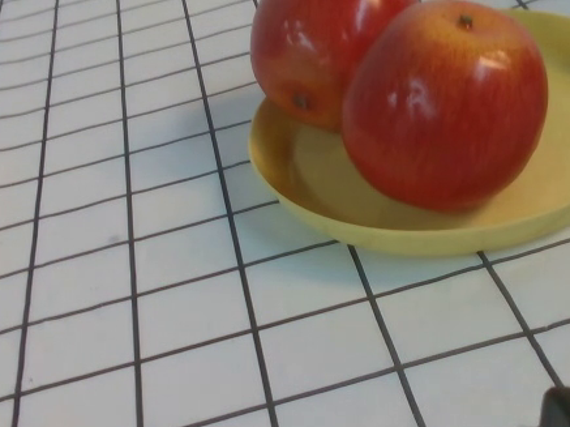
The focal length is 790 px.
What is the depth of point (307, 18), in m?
0.33
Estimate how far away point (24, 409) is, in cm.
30.6
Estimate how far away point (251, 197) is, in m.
0.38
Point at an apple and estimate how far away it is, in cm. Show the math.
Position in the image: (448, 98)
Edge pixels: (400, 200), (495, 10)
Size in the image = √((495 − 400)² + (200 − 10)²) = 212 px
Actual size ≈ 8.0 cm
Depth = focal length × actual size / size in the image = 790 × 8.0 / 212 = 29.8 cm
